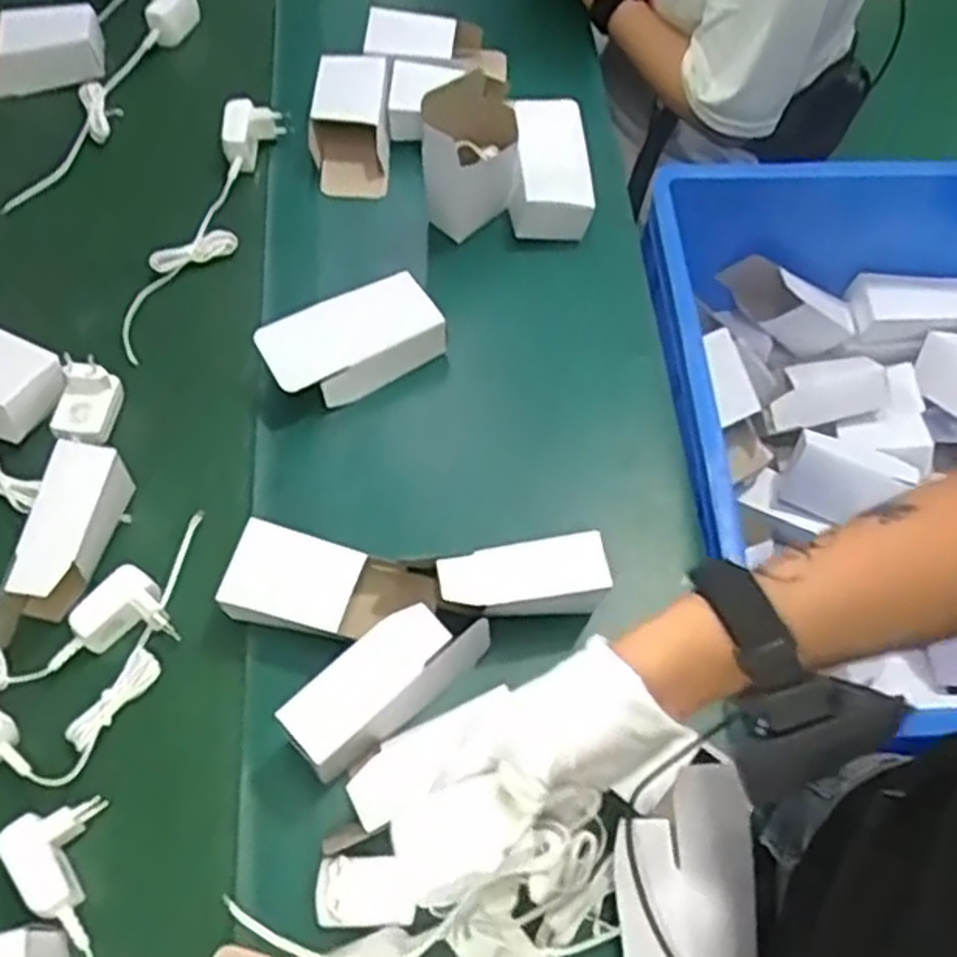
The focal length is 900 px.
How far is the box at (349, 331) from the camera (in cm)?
74.2
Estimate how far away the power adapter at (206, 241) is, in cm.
81.5
